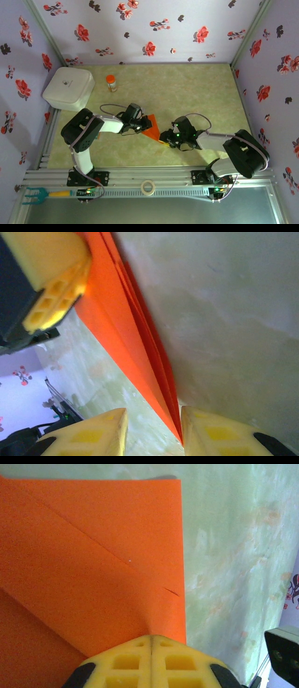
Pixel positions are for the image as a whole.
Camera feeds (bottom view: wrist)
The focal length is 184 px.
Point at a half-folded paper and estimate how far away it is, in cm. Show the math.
Position in the image: (94, 557)
Endpoints: (92, 481), (92, 655)
Span in pixels = 655 - 481 = 174 px
Physical span ~ 6.2 cm
Distance from the camera = focal length * physical span / span in pixels = 184 * 6.2 / 174 = 6.6 cm
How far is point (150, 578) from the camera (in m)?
0.085
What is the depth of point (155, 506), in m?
0.077
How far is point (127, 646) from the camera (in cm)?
7.7
